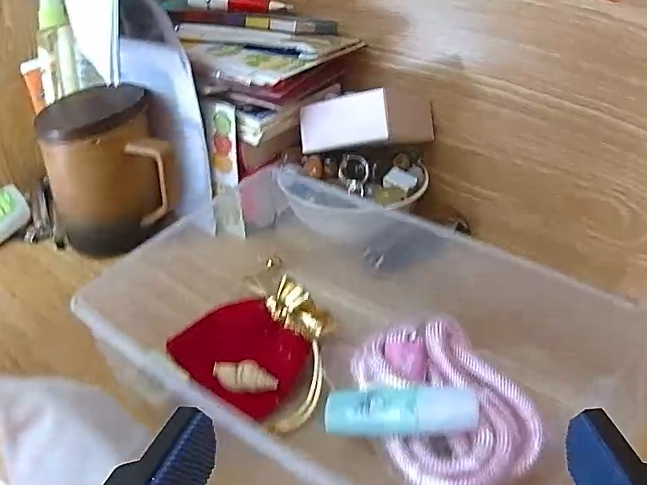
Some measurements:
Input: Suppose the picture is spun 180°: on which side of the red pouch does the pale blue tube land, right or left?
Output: left
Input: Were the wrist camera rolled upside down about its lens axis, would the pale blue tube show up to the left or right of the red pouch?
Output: left
